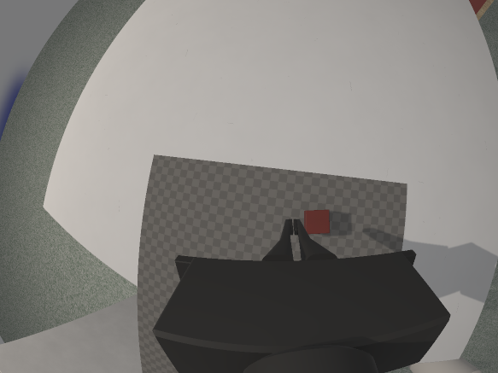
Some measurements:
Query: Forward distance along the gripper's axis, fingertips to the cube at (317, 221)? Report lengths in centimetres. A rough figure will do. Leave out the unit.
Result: 4
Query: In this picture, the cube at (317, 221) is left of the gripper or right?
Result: right
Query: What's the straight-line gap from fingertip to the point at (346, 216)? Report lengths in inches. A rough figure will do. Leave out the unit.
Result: 4
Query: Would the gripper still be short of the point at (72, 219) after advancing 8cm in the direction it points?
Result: No
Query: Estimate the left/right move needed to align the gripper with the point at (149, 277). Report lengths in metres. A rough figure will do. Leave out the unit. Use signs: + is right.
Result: -0.17
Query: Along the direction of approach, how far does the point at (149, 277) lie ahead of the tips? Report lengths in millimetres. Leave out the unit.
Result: 30
